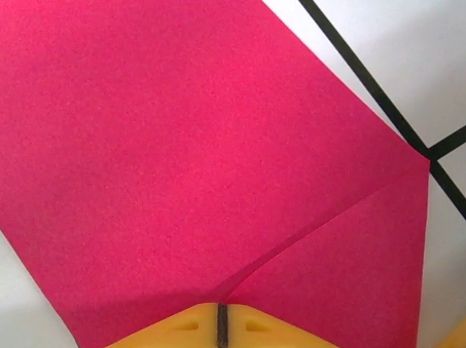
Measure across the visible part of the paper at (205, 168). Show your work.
Real span ≈ 9.6 cm
Edge pixels: (38, 283), (337, 78)
Apparent span = √((337 - 38)² + (283 - 78)²) = 363 px
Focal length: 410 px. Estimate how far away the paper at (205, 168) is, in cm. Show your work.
Distance from the camera = focal length × real span / apparent span = 410 × 9.6 / 363 = 10.8 cm
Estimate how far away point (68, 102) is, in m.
0.111
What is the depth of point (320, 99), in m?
0.114
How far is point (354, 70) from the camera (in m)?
0.117
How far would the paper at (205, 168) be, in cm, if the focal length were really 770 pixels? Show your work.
Distance from the camera = focal length × real span / apparent span = 770 × 9.6 / 363 = 20.4 cm
